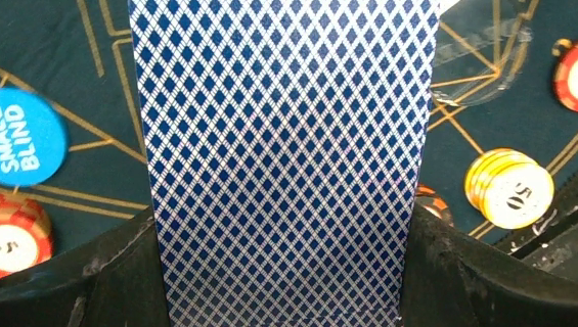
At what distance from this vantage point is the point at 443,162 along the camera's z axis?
0.818 ft

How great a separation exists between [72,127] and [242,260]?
0.507 ft

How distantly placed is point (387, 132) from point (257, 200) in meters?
0.03

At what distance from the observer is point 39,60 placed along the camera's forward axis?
0.21 meters

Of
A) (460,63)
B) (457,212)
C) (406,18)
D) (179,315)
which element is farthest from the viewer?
(457,212)

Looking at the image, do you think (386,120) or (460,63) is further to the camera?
(460,63)

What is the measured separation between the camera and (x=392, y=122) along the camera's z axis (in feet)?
0.33

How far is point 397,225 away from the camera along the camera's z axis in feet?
0.37

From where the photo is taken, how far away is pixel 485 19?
8.57 inches

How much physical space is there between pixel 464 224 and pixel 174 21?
0.23 metres

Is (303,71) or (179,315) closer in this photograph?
(303,71)

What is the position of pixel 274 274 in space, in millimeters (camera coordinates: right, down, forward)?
(-4, 28, 115)

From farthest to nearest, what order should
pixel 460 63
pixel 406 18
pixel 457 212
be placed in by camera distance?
pixel 457 212 → pixel 460 63 → pixel 406 18

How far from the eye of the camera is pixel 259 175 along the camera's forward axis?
10.2 cm

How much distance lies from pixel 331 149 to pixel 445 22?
15.1 cm

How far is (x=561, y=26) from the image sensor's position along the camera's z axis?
8.88 inches

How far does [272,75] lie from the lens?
9.2cm

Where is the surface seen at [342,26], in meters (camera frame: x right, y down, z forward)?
(0.011, -0.028, 0.089)

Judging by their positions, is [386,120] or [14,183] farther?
[14,183]

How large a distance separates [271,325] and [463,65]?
0.17 metres

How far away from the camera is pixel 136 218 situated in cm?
11.6

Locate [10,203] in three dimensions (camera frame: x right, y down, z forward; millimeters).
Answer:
(-143, 21, 229)

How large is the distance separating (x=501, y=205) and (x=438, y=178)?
0.121 feet
